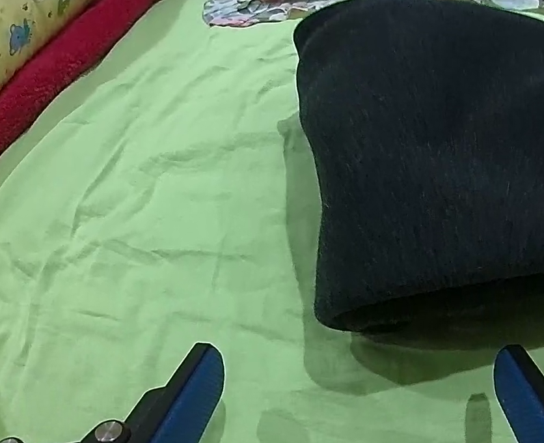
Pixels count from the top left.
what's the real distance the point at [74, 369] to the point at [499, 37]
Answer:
Roughly 241 millimetres in a straight line.
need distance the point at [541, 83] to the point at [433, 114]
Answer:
Best guess: 51 millimetres.
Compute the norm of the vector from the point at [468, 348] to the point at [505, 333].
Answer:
approx 16 millimetres
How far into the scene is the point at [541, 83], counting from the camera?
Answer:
It's about 127 millimetres away.
